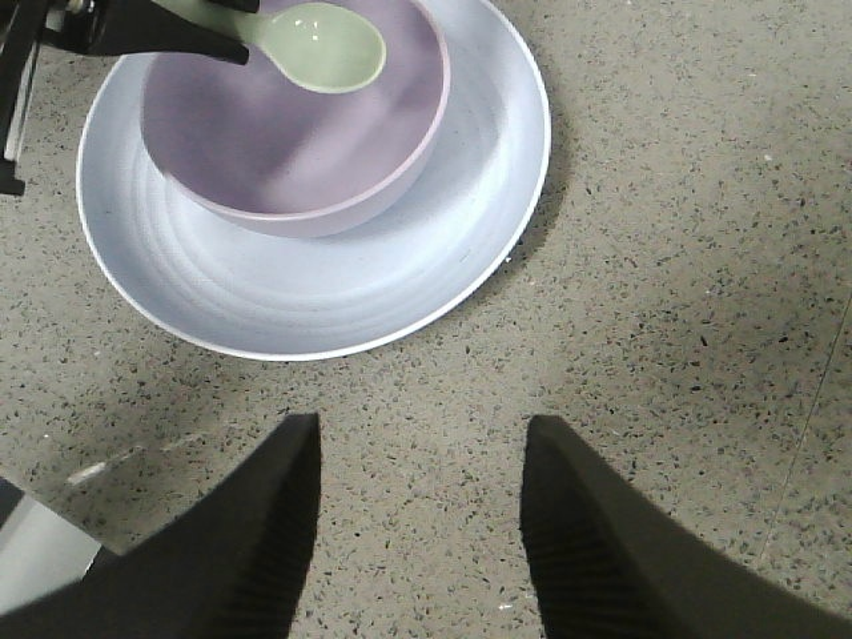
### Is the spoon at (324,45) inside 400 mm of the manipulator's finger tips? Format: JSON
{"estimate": true}

